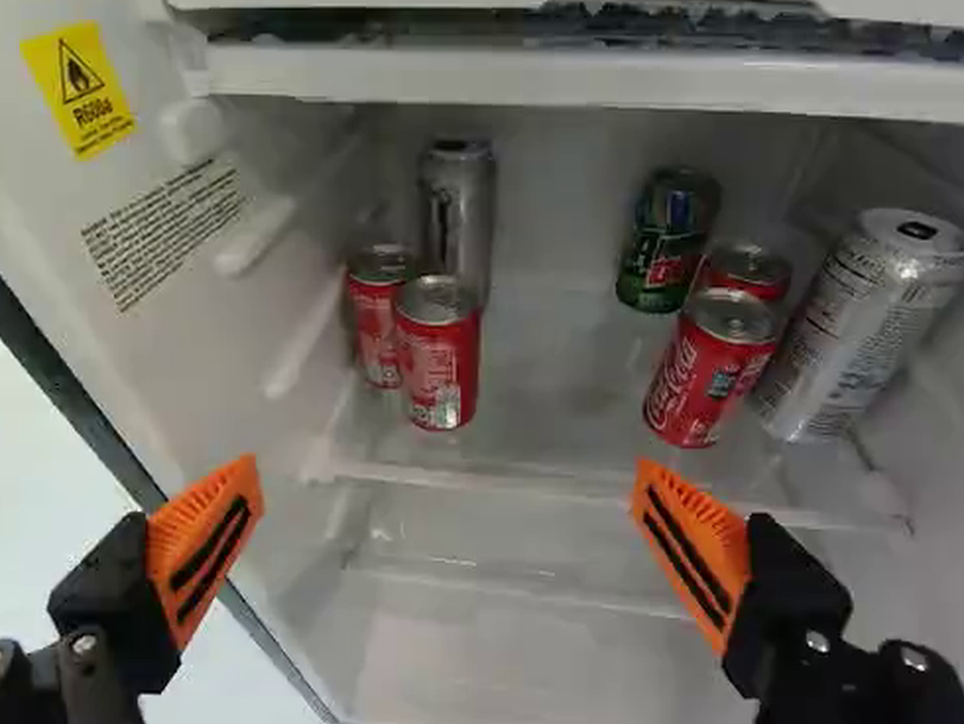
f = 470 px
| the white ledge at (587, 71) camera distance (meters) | 0.160 |
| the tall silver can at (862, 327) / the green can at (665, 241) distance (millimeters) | 169 |
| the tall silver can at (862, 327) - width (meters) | 0.066 |
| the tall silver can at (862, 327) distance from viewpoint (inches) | 10.7 |
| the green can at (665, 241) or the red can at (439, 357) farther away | green can |
